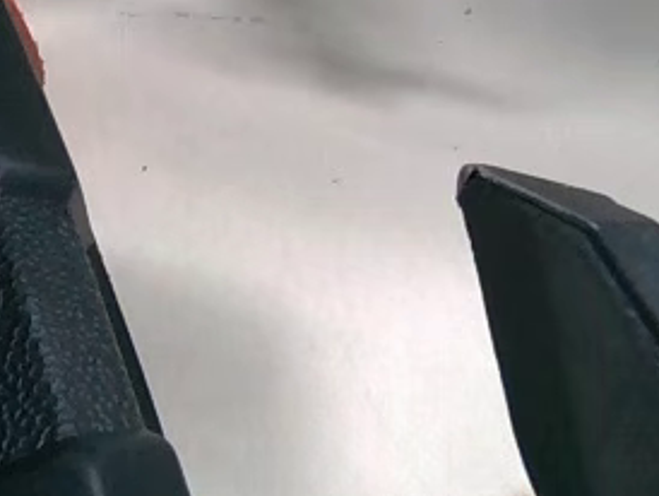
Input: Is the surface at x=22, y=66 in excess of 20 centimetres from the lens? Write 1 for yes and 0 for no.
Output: 0
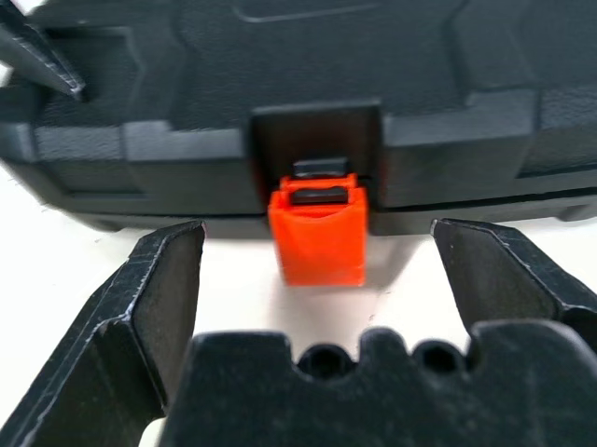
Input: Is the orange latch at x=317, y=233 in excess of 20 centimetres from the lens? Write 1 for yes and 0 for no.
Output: 0
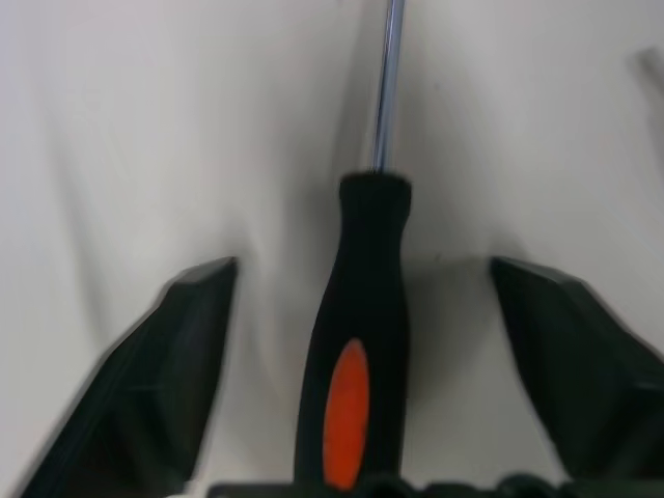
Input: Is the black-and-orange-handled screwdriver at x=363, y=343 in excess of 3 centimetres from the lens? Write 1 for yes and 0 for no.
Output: 1
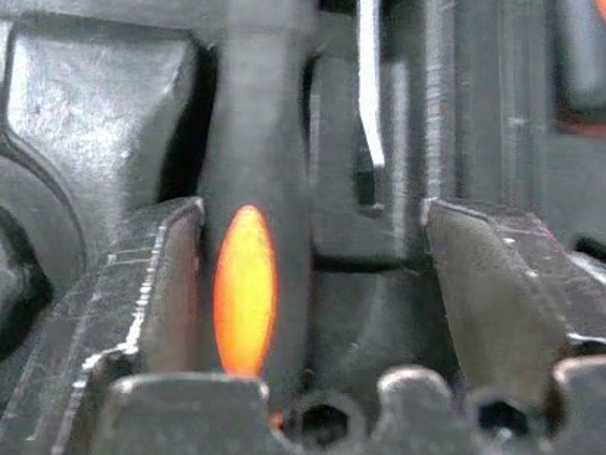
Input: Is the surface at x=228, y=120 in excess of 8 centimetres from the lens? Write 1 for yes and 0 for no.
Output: 1
